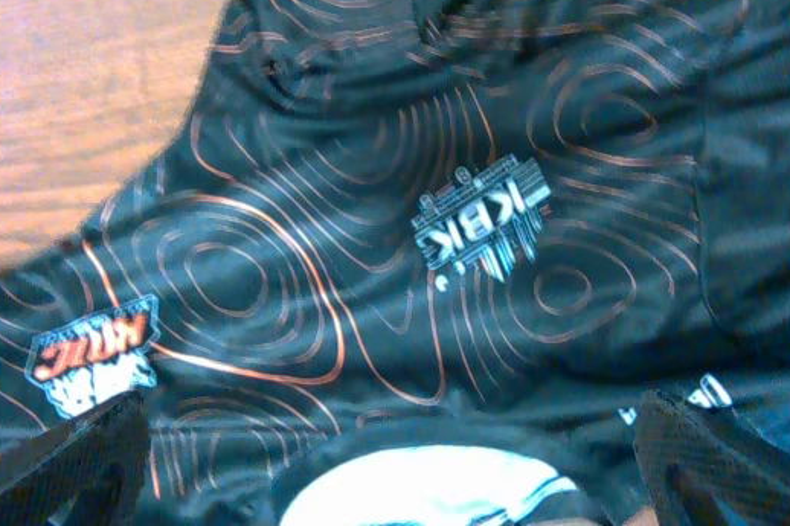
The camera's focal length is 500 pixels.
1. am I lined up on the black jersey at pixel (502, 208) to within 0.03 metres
no
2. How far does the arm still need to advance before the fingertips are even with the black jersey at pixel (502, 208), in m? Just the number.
0.199
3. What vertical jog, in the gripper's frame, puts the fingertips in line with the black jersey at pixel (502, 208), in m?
down 0.026
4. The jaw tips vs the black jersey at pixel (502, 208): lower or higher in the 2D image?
lower
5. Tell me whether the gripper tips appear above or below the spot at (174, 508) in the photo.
above
